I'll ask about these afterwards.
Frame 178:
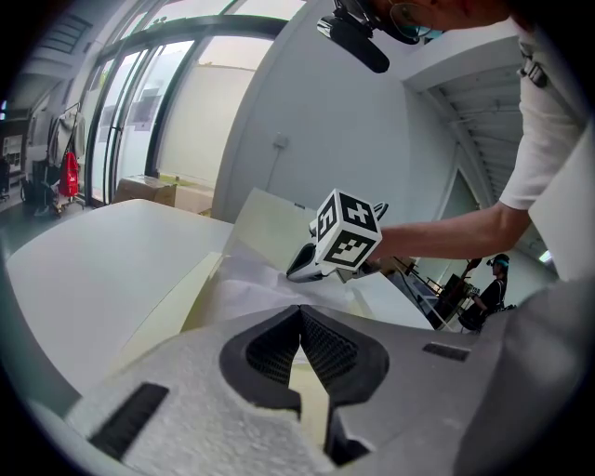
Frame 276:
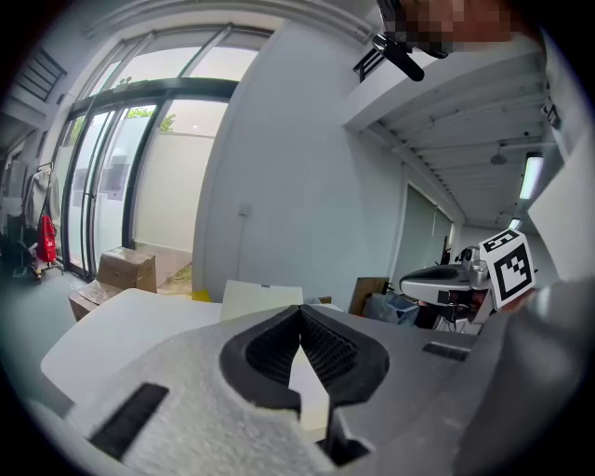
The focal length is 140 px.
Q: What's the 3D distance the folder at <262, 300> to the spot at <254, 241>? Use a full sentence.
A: A straight line from the folder at <262, 300> to the spot at <254, 241> would be 70.1 centimeters long.
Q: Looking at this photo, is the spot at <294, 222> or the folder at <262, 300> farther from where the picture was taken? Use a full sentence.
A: For the spot at <294, 222> versus the folder at <262, 300>, the deeper object is the spot at <294, 222>.
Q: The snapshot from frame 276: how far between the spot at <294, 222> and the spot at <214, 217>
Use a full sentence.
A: The segment joining the spot at <294, 222> and the spot at <214, 217> has a length of 67.3 centimeters.
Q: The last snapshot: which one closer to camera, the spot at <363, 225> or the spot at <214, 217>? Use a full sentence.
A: Weighing the spot at <363, 225> against the spot at <214, 217> for camera distance, the nearer is the spot at <214, 217>.
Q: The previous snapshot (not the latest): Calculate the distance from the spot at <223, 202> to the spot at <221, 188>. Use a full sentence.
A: The vector from the spot at <223, 202> to the spot at <221, 188> has a length of 10.7 centimeters.
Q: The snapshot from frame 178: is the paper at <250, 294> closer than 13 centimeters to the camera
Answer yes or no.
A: no
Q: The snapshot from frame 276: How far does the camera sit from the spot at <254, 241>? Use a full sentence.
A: The distance between the lens and the spot at <254, 241> is 114.4 centimeters.
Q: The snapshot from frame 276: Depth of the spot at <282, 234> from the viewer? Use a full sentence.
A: Seen from the camera, the spot at <282, 234> lies at a depth of 121.4 centimeters.
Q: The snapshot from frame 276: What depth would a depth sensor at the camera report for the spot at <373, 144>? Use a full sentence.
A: The depth of the spot at <373, 144> is 147.5 centimeters.
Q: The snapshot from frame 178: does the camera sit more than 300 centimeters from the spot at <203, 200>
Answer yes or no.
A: no
